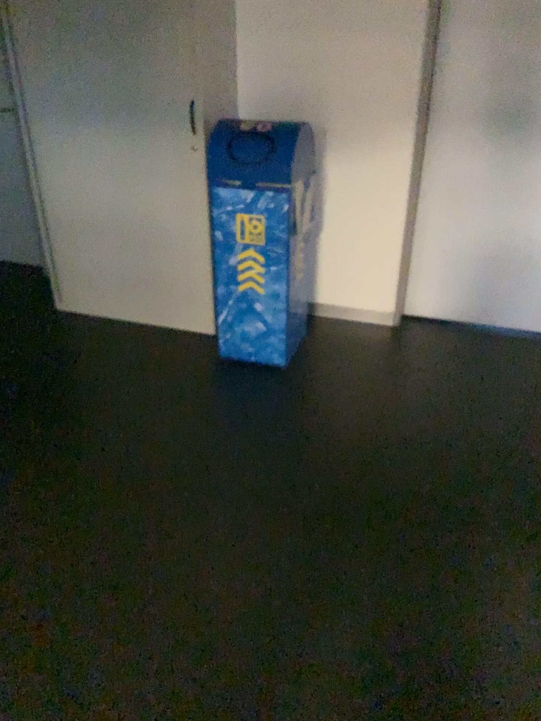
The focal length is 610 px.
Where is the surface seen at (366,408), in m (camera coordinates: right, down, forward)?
(0.42, 0.24, 2.63)

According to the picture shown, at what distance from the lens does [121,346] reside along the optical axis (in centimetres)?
312

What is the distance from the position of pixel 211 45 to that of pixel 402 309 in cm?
170

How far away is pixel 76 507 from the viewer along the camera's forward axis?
2082 millimetres

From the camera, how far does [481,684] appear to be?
5.01ft

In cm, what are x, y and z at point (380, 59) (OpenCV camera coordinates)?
(51, -134, 277)

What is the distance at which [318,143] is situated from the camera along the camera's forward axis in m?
3.03

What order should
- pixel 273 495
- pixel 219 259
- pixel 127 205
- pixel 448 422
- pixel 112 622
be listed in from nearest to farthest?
pixel 112 622 → pixel 273 495 → pixel 448 422 → pixel 219 259 → pixel 127 205

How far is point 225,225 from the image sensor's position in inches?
107

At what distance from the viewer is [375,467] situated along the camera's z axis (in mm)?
2281

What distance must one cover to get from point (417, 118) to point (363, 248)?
2.25 feet

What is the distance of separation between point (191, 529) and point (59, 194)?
202cm

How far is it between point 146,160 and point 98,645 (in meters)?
2.15

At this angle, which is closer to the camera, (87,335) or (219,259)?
(219,259)

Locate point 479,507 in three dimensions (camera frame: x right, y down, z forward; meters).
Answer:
(0.72, 0.53, 2.09)

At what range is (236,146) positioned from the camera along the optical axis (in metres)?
2.53

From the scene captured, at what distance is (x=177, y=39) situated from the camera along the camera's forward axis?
259cm

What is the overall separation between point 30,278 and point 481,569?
3.28 metres

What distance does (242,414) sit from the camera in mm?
2602

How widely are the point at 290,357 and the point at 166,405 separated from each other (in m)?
0.68

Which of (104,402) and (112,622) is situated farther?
(104,402)

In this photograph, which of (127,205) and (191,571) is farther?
(127,205)

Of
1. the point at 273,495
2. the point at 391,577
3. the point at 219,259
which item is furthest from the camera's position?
the point at 219,259
